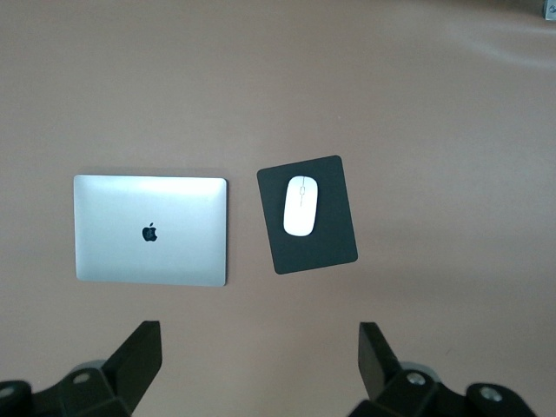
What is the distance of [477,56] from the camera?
0.616 m

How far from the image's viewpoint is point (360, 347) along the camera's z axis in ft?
0.493

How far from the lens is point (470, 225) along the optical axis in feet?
2.100

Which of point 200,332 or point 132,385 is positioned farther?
point 200,332

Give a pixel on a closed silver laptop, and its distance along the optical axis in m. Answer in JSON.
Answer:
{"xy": [148, 230], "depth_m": 0.655}

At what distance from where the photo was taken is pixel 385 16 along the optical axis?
61.7 centimetres

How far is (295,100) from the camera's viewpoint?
0.634m

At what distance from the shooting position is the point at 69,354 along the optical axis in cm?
68.9

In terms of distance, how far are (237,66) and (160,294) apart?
0.471m

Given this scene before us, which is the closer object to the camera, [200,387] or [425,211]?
[425,211]

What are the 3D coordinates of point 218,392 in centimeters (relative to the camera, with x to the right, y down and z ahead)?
(-12.7, 36.8, 68.4)

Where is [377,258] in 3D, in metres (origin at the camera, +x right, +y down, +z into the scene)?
(0.187, 0.090, 0.652)

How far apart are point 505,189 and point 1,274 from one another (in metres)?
1.011

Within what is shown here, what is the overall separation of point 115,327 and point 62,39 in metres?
0.575

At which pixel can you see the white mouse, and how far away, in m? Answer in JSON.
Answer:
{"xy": [301, 206], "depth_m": 0.624}

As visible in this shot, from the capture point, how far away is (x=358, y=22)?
619mm

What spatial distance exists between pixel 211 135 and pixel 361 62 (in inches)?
12.34

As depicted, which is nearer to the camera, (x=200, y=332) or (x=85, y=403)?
(x=85, y=403)

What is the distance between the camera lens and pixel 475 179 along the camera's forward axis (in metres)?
0.633
